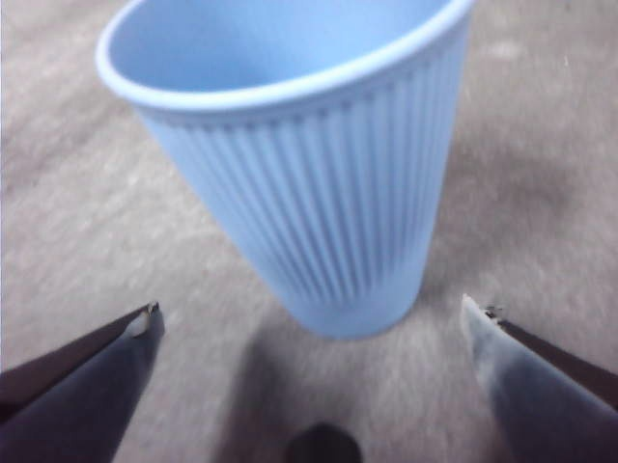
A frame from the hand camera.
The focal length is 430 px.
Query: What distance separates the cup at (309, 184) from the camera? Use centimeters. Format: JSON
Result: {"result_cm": 8.4}
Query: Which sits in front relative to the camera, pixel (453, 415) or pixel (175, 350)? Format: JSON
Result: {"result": "pixel (453, 415)"}
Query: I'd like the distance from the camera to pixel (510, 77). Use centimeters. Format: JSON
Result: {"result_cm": 23.6}
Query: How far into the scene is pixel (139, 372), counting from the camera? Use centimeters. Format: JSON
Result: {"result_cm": 11.4}
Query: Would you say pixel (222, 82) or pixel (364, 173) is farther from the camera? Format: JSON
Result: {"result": "pixel (222, 82)"}
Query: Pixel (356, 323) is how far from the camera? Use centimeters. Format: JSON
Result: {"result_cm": 14.2}
